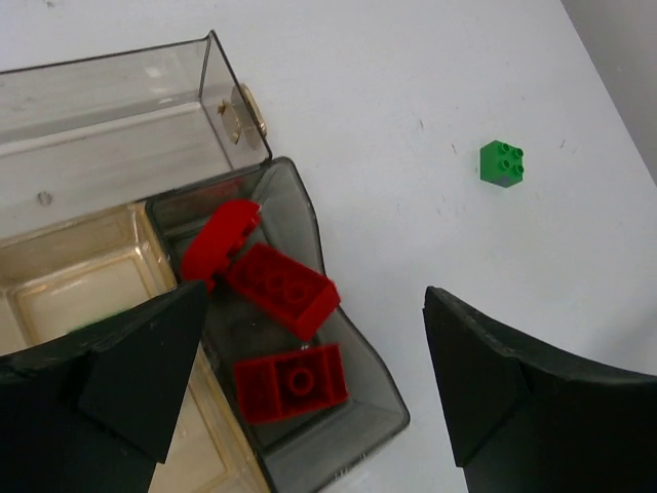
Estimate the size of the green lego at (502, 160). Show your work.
Physical size ≈ 3.7 cm
Opposite edges: (501, 185), (503, 143)
Size in pixels = √((503 - 501)² + (185 - 143)²) = 42 px
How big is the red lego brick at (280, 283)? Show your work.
Physical size ≈ 6.1 cm
Opposite edges: (243, 256), (327, 318)
Size in pixels = √((327 - 243)² + (318 - 256)²) = 104 px
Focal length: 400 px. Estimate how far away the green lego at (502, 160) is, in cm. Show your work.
Depth = focal length · physical size / size in pixels = 400 · 3.7 / 42 = 35.2 cm
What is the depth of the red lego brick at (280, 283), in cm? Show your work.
Depth = focal length · physical size / size in pixels = 400 · 6.1 / 104 = 23.5 cm
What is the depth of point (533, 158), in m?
0.396
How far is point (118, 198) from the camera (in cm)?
24.2
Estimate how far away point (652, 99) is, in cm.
48.5
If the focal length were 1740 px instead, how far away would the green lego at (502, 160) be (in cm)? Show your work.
Depth = focal length · physical size / size in pixels = 1740 · 3.7 / 42 = 153.3 cm
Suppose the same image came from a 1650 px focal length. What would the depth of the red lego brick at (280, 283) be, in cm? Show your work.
Depth = focal length · physical size / size in pixels = 1650 · 6.1 / 104 = 96.8 cm
